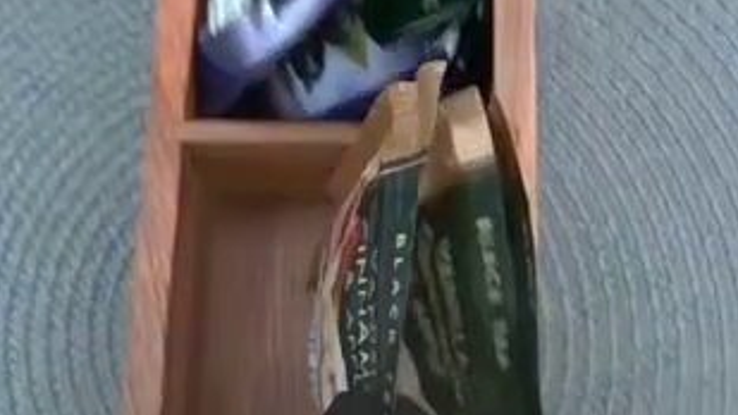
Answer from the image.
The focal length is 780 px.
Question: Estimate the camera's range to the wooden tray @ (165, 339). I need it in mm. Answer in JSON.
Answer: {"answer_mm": 146}

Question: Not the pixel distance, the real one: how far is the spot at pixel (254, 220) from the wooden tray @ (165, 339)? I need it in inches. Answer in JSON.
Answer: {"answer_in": 1.9}

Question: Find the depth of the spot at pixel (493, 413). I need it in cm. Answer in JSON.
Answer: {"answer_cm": 11.8}

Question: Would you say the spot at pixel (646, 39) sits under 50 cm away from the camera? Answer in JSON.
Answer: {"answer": true}

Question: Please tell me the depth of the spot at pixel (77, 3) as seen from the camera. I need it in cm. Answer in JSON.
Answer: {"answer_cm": 22.1}

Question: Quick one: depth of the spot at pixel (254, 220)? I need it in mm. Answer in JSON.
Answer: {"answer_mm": 189}

